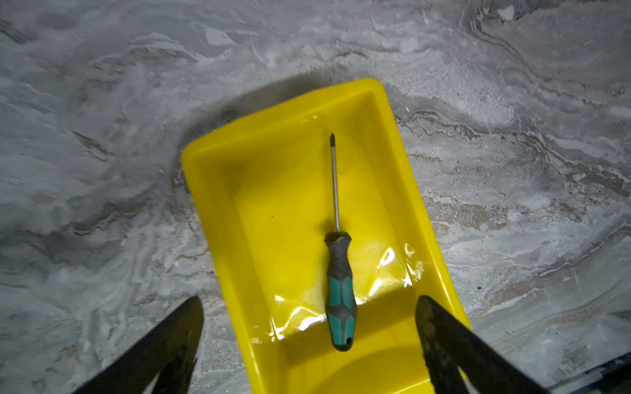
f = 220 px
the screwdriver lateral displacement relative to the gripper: Right by 3 centimeters
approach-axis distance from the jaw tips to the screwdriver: 8 centimeters
